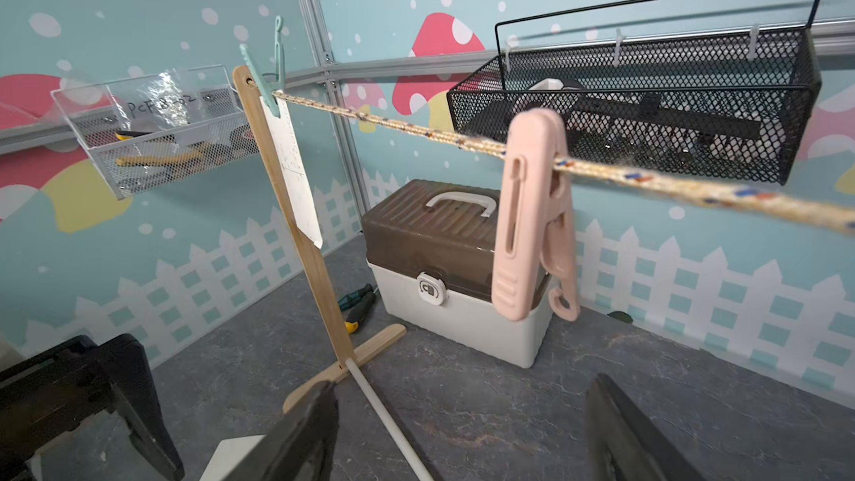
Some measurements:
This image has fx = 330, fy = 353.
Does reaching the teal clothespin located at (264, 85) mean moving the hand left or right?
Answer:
Left.
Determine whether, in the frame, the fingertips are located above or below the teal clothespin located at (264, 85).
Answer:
Below.
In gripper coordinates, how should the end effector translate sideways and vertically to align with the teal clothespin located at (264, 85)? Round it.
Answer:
Left 17 cm, up 5 cm.
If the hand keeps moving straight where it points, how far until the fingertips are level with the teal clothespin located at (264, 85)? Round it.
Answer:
25 cm.
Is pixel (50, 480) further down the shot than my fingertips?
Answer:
Yes.
